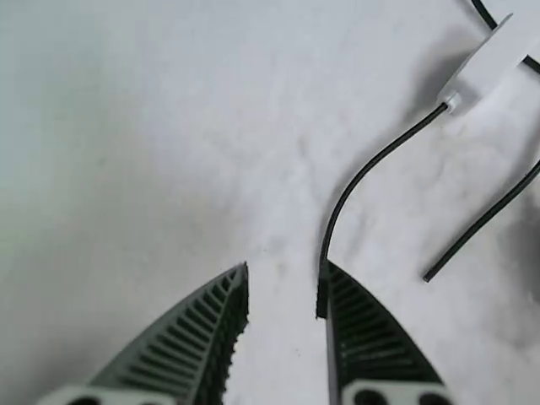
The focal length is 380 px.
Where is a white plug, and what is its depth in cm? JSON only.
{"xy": [510, 41], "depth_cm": 18.4}
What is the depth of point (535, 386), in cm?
17.2
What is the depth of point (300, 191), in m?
0.199
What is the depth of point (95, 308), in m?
0.187
